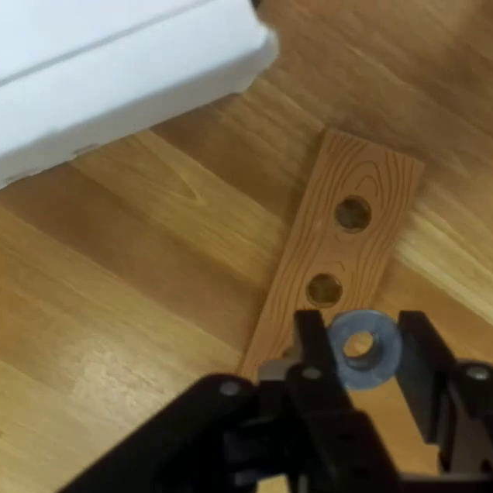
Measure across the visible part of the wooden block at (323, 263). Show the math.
Physical size ≈ 4.0 cm
Edge pixels: (283, 249), (380, 284)
Size in the image = √((380 - 283)² + (284 - 249)²) = 103 px
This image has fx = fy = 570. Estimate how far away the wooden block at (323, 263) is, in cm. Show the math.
Depth = focal length · physical size / size in the image = 570 · 4.0 / 103 = 22.1 cm
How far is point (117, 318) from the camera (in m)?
0.223
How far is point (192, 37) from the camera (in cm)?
9.7
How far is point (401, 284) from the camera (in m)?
0.230
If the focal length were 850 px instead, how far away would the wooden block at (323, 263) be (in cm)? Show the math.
Depth = focal length · physical size / size in the image = 850 · 4.0 / 103 = 33.0 cm
